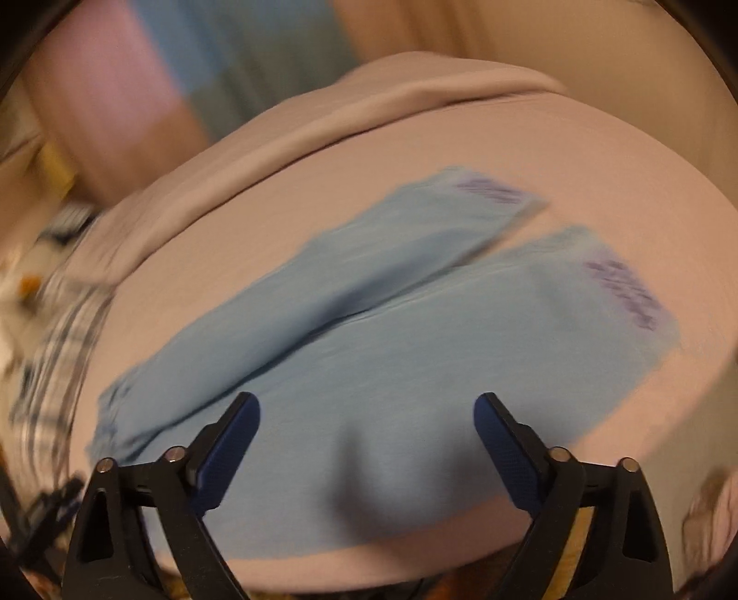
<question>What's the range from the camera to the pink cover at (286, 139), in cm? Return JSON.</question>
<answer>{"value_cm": 52.1}</answer>
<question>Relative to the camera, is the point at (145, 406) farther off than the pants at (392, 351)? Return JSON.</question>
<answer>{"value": true}</answer>
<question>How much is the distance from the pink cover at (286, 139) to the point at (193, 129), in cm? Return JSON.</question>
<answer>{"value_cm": 98.3}</answer>
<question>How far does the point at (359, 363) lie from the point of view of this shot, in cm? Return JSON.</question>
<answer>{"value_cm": 19.6}</answer>
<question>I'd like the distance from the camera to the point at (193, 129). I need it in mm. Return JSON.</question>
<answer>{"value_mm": 987}</answer>
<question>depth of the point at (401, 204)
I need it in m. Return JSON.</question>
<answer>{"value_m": 0.282}</answer>
